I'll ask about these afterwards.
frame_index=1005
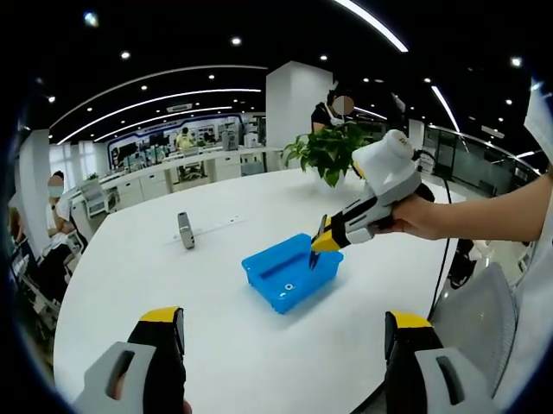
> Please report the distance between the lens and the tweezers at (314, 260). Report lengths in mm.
Roughly 298 millimeters
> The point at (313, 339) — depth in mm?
Roughly 240 millimeters
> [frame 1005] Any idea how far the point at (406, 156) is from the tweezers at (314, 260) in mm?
Roughly 213 millimeters
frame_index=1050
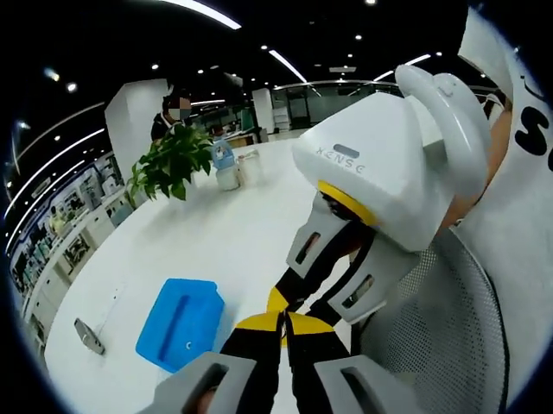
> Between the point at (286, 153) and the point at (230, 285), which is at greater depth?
The point at (286, 153)
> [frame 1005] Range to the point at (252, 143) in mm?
Roughly 3184 millimeters
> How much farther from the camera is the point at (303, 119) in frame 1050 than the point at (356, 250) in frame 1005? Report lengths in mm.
4504 millimeters
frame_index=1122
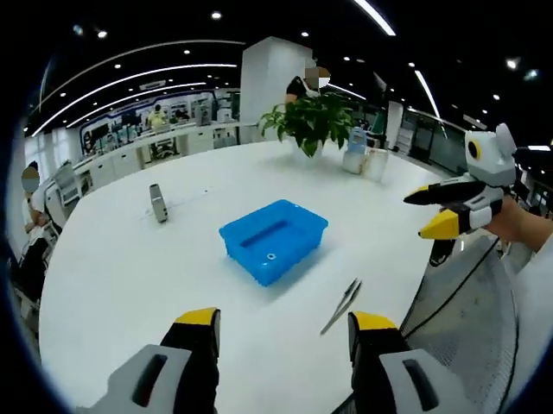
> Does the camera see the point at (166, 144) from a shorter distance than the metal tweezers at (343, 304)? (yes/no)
No
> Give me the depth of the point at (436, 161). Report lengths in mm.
Roughly 3755 millimeters
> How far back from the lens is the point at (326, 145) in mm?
Roughly 1223 millimeters
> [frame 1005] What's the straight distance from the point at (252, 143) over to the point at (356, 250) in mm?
Roughly 3259 millimeters
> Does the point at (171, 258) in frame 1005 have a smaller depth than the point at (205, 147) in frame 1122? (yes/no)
Yes
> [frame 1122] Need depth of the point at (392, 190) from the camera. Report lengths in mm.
Roughly 645 millimeters
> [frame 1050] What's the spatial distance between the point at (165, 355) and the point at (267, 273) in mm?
Roughly 260 millimeters
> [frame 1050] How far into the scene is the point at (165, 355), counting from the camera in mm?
Roughly 198 millimeters
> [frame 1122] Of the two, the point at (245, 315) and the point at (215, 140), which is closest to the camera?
The point at (245, 315)
